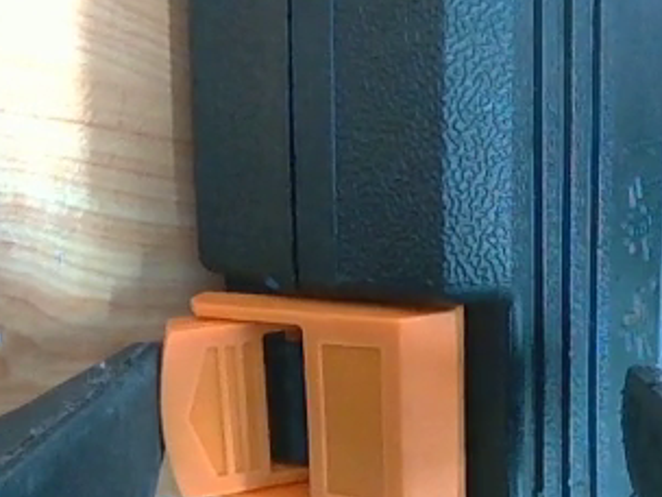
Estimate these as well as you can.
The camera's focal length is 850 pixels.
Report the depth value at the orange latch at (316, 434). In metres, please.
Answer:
0.137 metres, roughly.
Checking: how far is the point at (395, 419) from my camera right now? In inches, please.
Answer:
Depth: 5.1 inches.
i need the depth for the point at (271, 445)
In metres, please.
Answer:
Maybe 0.145 metres.
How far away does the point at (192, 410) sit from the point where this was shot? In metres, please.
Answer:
The point at (192, 410) sits about 0.139 metres away.
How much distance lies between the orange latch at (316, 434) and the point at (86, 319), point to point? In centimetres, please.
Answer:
approx 4.7 centimetres
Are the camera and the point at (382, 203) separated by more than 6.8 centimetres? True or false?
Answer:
true
